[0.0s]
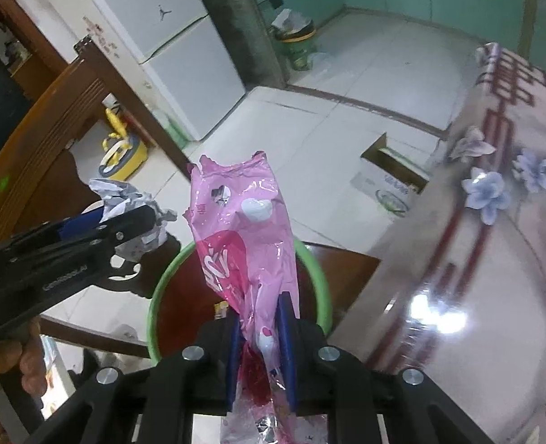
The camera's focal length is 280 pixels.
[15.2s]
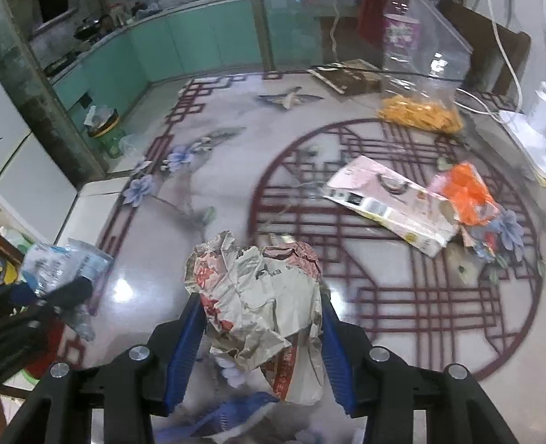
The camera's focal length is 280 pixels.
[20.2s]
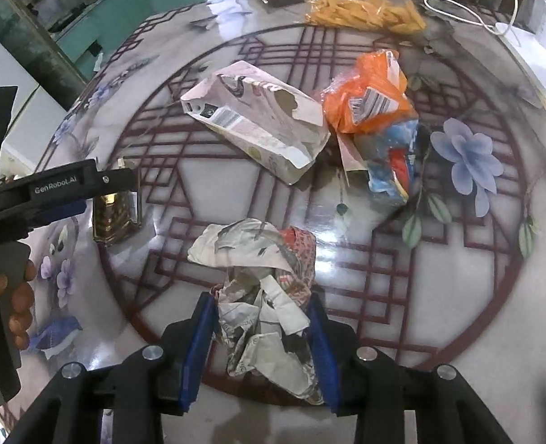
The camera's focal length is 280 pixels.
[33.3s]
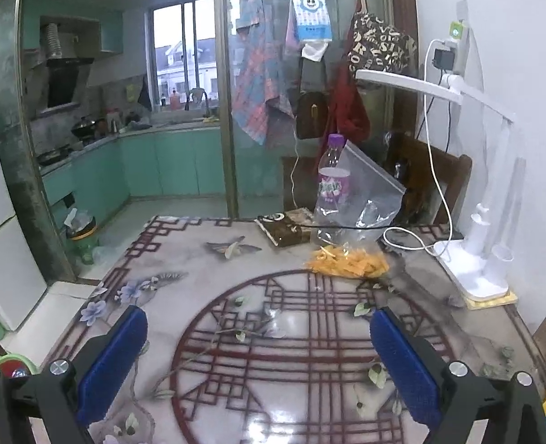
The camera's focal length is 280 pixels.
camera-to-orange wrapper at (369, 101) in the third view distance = 0.144 m.
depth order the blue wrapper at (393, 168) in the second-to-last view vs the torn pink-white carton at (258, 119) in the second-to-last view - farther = The torn pink-white carton.
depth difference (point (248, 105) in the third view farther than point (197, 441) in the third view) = 0.065 m.
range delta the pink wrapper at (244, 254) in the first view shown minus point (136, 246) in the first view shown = -0.078 m.
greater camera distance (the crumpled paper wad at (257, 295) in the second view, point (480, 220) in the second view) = Point (480, 220) in the second view.
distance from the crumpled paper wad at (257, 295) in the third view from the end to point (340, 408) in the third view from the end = 0.196 m.
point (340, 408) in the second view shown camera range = 0.211 m.
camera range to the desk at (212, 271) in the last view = 0.547 m.
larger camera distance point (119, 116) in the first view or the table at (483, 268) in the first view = Point (119, 116) in the first view.
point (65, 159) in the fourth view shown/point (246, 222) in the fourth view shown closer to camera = Point (246, 222) in the fourth view shown.
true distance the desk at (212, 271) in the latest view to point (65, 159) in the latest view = 1.971 m.
